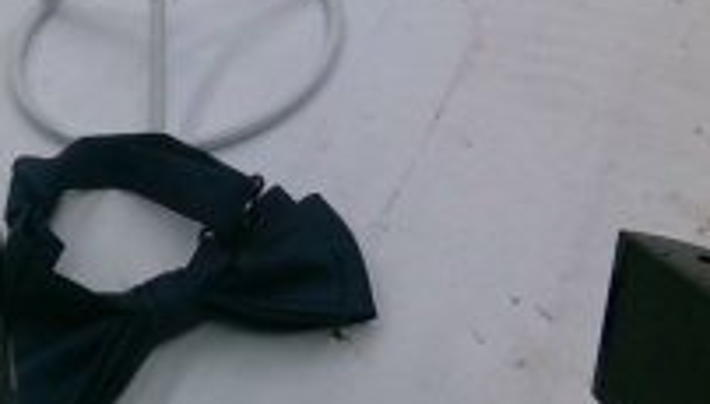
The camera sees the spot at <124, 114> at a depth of twenty-eight centimetres.
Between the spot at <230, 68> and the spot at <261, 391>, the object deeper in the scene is the spot at <230, 68>.
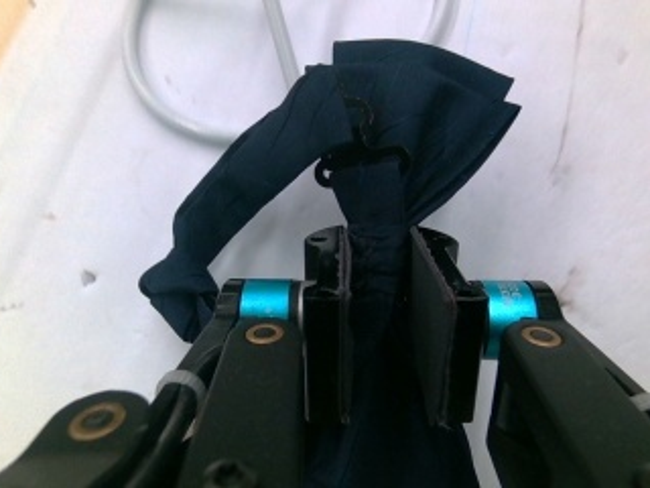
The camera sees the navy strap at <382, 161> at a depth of ten centimetres.
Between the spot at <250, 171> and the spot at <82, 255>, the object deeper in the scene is the spot at <82, 255>.
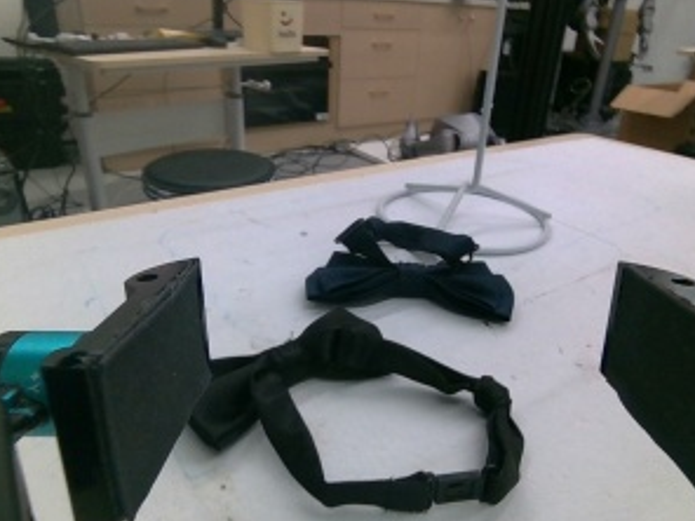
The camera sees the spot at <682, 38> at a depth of three hundred ninety-four centimetres.
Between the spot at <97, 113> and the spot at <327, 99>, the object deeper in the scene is the spot at <327, 99>.
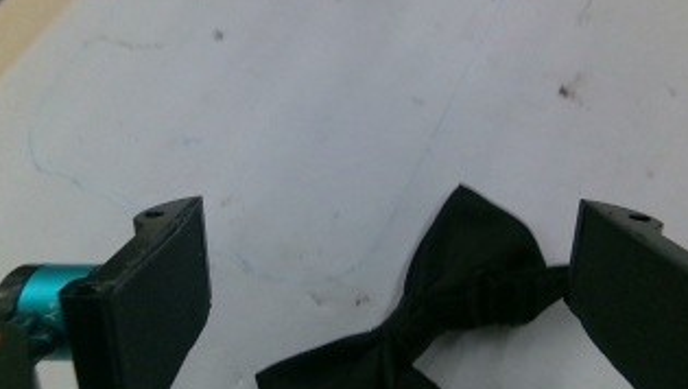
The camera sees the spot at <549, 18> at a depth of twenty-one centimetres.
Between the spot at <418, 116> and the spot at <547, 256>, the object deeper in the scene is the spot at <418, 116>.
